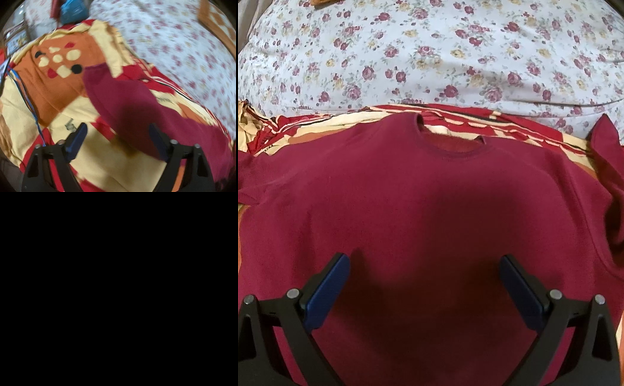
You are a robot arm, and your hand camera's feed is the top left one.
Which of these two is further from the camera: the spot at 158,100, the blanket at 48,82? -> spot at 158,100
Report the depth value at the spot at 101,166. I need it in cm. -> 11.1
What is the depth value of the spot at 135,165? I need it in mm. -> 112
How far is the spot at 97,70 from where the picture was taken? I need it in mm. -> 213
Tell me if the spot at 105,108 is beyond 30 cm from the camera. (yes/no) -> No
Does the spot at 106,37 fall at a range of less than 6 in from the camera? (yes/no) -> No
